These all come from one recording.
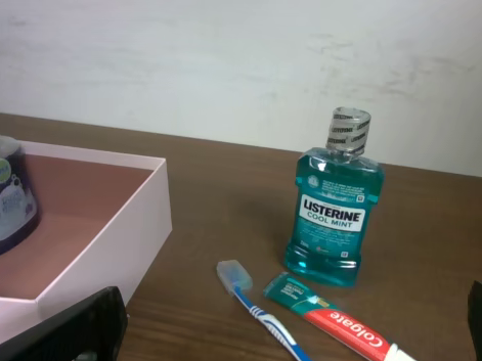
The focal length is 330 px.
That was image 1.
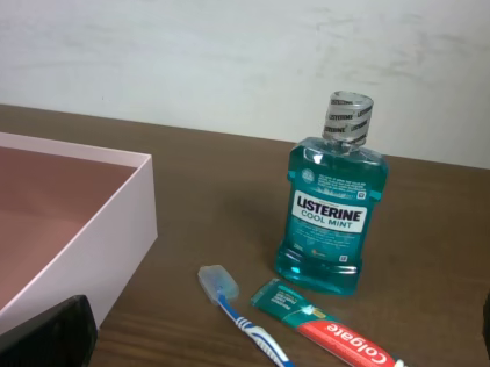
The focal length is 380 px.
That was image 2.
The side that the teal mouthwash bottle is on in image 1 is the right.
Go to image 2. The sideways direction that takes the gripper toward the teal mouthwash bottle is right.
